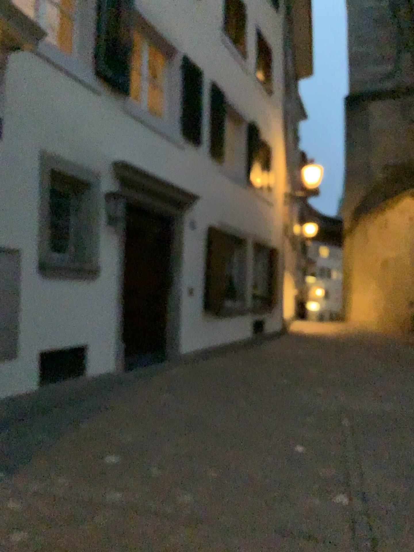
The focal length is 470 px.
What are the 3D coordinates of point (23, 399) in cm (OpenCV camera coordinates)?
(-176, 124, 453)

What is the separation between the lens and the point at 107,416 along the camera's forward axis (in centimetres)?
450

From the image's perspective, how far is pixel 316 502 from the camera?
3.00m

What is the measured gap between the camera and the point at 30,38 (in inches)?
122

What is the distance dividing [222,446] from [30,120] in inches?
136

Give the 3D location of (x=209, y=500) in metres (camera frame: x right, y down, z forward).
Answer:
(0.02, 1.44, 2.95)

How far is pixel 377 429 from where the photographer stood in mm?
4508

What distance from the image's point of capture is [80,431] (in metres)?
4.05

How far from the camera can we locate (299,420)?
473 cm

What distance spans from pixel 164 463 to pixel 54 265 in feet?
7.85

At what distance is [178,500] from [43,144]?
11.5 feet

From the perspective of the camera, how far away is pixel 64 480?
3.12 meters

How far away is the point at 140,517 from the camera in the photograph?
8.85 feet

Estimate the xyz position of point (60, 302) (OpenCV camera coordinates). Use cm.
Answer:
(-154, 34, 496)

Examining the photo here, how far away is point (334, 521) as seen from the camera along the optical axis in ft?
9.08
